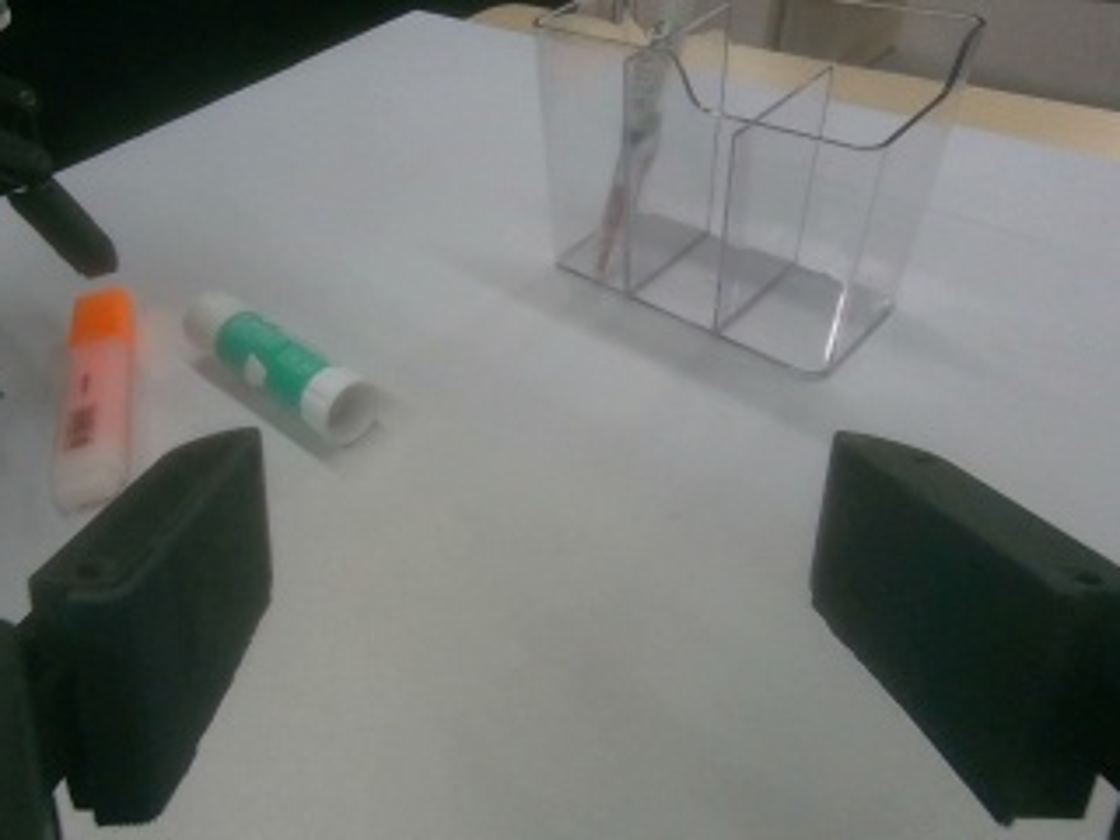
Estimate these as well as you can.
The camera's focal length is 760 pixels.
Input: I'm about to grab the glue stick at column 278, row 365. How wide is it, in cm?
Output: roughly 2.0 centimetres
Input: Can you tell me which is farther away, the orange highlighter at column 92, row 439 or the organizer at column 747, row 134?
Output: The orange highlighter.
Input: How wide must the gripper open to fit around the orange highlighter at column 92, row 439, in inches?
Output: I'd say 0.9 inches.
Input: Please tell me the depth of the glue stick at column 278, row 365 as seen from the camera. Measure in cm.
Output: Estimated at 27.5 centimetres.
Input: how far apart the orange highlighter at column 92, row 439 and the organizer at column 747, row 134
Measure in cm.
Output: 24.2 centimetres
